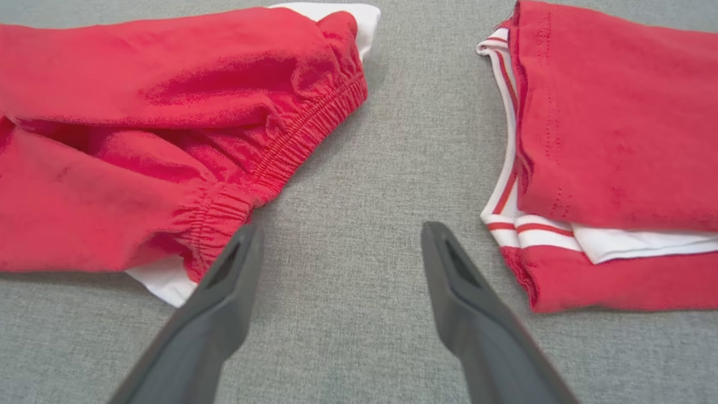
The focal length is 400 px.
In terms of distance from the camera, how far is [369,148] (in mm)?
231

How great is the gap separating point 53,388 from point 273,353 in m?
0.11

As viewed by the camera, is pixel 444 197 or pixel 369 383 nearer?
pixel 369 383

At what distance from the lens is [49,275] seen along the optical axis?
201mm

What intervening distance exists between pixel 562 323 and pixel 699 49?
0.17 metres

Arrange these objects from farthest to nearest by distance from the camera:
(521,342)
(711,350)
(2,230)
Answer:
(2,230), (711,350), (521,342)

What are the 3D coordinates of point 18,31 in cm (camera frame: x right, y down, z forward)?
(-21.8, -11.0, 23.2)

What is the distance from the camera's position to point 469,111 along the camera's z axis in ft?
0.80

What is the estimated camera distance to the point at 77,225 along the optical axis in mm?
185

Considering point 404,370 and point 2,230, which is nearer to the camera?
point 404,370

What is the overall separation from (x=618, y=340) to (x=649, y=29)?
17.7 cm

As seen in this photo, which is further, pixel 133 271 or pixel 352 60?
pixel 352 60

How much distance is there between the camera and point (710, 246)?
0.17m

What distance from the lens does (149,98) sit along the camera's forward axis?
0.647ft

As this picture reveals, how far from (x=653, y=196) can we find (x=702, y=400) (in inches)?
3.18

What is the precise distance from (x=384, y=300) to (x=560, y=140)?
11.1cm

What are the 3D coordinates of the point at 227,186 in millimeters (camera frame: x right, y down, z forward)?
(-56, -7, 166)

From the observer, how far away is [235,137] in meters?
0.21

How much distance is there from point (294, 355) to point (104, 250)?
9.7 centimetres

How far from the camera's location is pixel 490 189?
0.21m

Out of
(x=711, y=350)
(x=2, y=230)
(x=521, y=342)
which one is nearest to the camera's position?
(x=521, y=342)

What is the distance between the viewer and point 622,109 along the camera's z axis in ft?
0.66

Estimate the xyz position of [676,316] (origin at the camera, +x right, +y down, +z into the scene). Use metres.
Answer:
(0.130, 0.047, 0.171)
